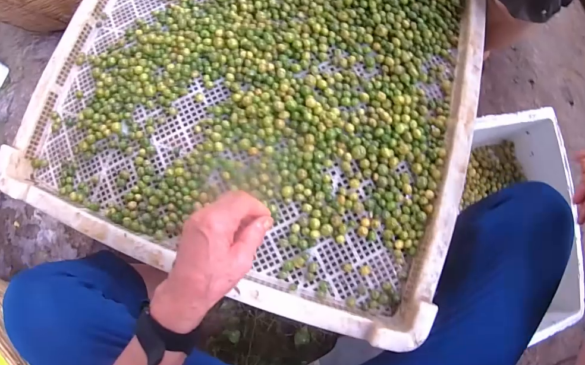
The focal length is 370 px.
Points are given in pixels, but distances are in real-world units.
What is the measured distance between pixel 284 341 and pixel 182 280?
1.474ft

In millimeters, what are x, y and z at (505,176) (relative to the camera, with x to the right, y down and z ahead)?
(463, -8, 699)

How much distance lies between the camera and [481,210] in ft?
1.272

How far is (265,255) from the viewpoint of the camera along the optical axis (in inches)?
16.73

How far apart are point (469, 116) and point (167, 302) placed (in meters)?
0.395

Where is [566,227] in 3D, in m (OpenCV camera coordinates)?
(0.332, 0.059, 0.349)

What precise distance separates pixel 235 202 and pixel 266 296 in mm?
127

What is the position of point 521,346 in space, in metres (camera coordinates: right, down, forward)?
(0.274, 0.197, 0.339)

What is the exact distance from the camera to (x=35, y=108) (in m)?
0.407

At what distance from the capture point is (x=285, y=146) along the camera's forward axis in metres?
0.440

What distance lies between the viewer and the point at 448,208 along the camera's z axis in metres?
0.399

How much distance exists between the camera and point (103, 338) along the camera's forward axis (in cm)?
32.2

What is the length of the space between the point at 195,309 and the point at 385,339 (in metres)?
0.203

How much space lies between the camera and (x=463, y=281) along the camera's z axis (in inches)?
14.33

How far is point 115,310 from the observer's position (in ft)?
1.207

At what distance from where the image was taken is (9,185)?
37.2cm

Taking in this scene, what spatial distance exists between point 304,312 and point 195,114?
275mm
